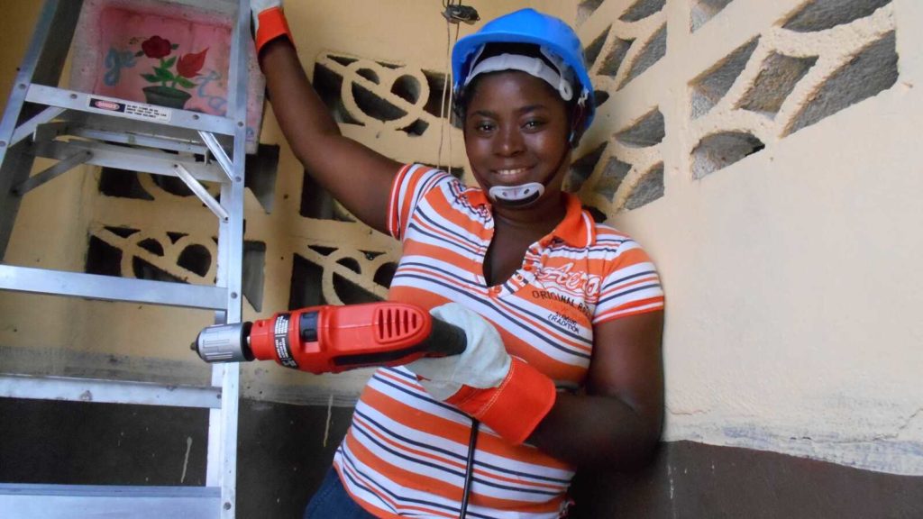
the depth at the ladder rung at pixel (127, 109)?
Around 1.61 m.
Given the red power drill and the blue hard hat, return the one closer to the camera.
The red power drill.
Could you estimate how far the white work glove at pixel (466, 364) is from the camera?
Around 1.30 m.
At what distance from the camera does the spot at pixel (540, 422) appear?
Around 1.37 m.
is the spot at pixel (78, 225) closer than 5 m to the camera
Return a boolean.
True
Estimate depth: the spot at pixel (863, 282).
Around 1.13 m.
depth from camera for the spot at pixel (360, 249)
Around 1.96 m.
